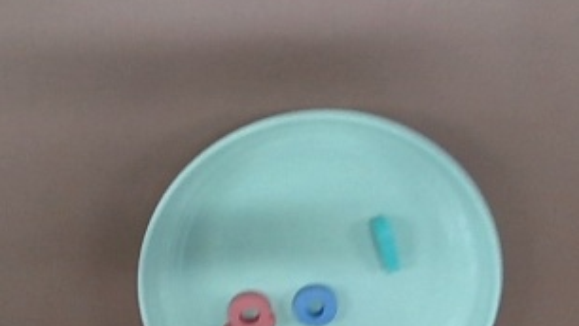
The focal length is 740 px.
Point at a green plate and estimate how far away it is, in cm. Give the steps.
Position in the image: (271, 211)
Opposite edges: (139, 277), (500, 277)
Size in the image = 500 - 139 = 361 px
Physical size ≈ 19.7 cm
Depth = focal length × physical size / size in the image = 740 × 19.7 / 361 = 40.4 cm
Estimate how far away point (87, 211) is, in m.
0.41
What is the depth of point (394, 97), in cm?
40.0
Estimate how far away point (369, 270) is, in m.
0.42
